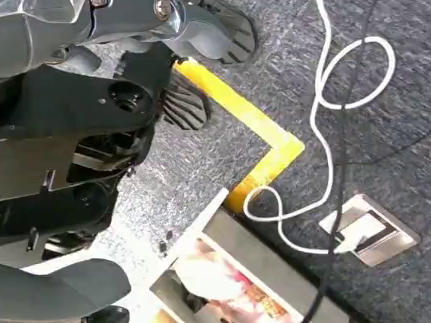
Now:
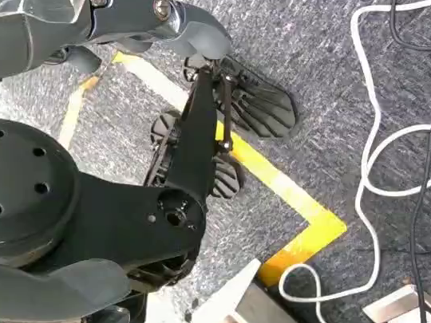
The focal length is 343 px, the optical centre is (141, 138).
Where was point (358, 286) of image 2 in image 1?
[315, 202]
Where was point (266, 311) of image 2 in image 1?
[234, 235]
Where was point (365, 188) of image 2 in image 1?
[319, 105]
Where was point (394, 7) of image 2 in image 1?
out of view
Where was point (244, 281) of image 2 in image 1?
[213, 208]
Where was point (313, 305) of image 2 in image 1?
[275, 223]
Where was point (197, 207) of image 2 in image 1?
[148, 98]
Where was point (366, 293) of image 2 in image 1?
[322, 208]
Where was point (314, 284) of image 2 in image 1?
[276, 205]
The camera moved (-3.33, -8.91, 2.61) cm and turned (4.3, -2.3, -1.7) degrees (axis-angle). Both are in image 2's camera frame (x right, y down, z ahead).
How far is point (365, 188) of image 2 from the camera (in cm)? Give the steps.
Same point in image 1: (319, 105)
Lens distortion: small
Corrected for the turn = (319, 105) rotated by (-4.3, 2.3, 1.7) degrees = (337, 136)
Disparity in y = 136 − 188 = -52 px
Pixels from centre = 136 − 138 = -2 px
Depth = (focal length × move down − pixels from centre × move ahead) ÷ disparity = (343 × (-8.91) − (-2) × 2.61) ÷ (-52) = (-3056.13 − (-5.22)) ÷ (-52) = -3050.91 ÷ (-52) = 58.7 cm
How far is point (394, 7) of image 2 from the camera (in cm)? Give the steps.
Same point in image 1: out of view, so can't triangulate
Depth ≈ 48.3 cm
